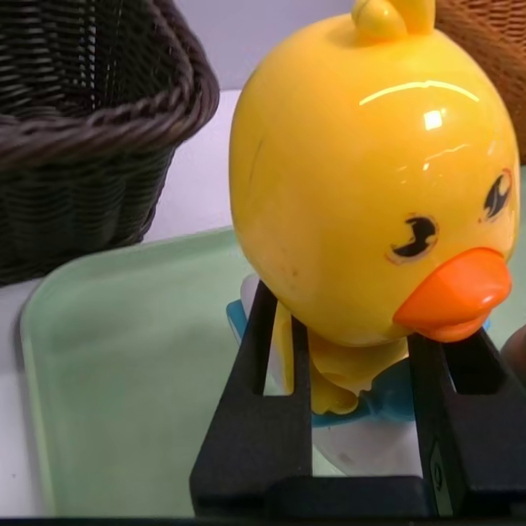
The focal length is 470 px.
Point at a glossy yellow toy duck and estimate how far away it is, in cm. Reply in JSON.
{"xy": [375, 183], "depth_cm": 8.2}
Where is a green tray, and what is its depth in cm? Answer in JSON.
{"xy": [126, 333], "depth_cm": 21.4}
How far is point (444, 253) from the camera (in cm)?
8.9
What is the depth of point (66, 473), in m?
0.171
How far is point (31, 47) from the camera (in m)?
0.281
